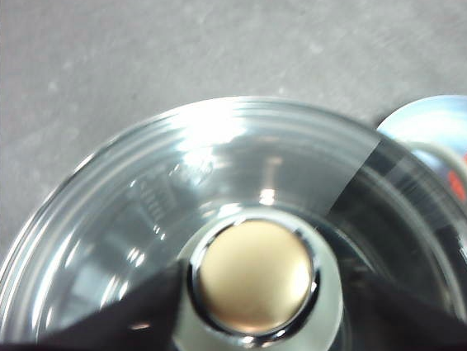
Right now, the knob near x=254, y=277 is 1.0 cm from the gripper tips.
